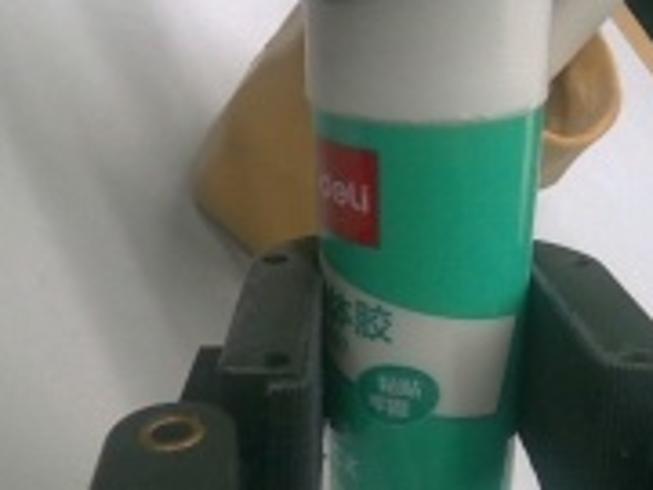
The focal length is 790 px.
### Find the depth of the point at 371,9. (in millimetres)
72

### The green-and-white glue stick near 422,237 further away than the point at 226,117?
no

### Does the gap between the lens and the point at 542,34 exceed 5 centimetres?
yes

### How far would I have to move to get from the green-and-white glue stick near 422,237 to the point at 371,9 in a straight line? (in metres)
0.023

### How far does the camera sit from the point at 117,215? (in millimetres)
180

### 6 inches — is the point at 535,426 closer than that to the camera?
yes

